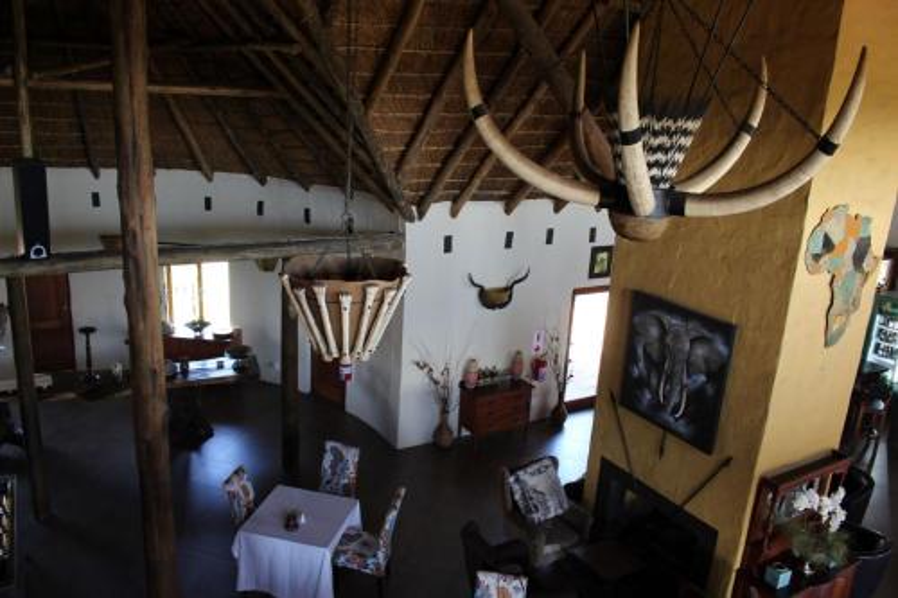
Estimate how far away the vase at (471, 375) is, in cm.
914.1
